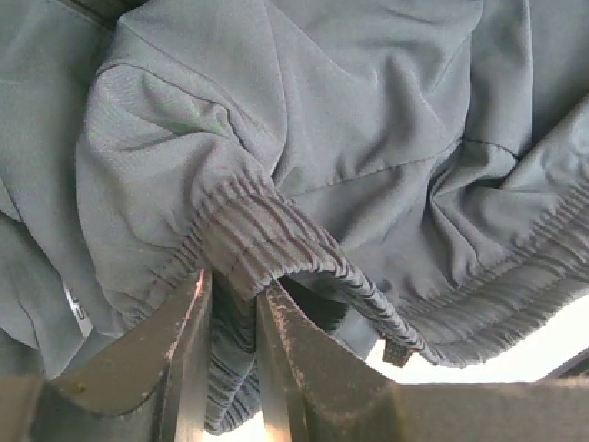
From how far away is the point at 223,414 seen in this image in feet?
0.48

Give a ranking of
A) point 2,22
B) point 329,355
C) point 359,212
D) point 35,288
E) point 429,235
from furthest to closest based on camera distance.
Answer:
point 429,235 → point 359,212 → point 35,288 → point 2,22 → point 329,355

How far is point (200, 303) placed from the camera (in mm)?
116

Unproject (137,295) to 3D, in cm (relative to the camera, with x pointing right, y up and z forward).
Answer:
(-4.4, -2.1, 15.5)

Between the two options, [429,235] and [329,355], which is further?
[429,235]

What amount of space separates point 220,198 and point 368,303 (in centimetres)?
5.6

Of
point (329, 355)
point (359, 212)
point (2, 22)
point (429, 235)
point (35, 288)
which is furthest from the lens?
point (429, 235)

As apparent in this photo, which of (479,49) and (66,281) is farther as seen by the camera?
(479,49)

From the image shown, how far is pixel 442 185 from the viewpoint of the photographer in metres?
0.25

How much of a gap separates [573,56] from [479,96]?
44 mm

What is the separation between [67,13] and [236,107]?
54 millimetres

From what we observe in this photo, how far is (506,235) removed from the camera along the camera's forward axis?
0.853 feet

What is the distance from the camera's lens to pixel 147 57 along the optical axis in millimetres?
148

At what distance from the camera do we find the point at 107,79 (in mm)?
143

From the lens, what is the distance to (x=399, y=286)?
0.815 ft

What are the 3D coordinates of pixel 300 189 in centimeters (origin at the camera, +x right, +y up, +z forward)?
(0.2, 1.1, 20.6)

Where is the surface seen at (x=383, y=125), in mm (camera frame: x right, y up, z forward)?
(34, 37, 222)

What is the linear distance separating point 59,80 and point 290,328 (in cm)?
10.4

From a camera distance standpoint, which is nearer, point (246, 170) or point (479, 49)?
point (246, 170)

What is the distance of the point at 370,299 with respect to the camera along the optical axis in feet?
0.54

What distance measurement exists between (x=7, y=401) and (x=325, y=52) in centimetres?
18.2

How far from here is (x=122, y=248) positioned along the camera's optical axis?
15.1cm

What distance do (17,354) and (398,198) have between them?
15.2 centimetres
